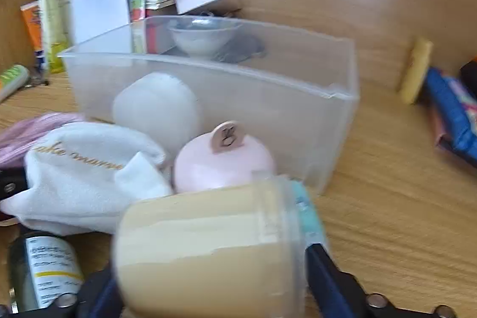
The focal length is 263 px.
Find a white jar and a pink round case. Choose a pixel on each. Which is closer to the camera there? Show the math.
White jar: pixel (156, 107), depth: about 15.9 cm
Pink round case: pixel (224, 163), depth: about 13.8 cm
Depths: 13.8 < 15.9
Answer: pink round case
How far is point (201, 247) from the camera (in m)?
0.086
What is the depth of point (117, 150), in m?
0.141
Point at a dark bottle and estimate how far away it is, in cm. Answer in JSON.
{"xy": [41, 272], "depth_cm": 8.9}
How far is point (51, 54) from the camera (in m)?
0.328
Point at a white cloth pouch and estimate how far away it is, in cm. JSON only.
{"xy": [84, 175], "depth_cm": 12.4}
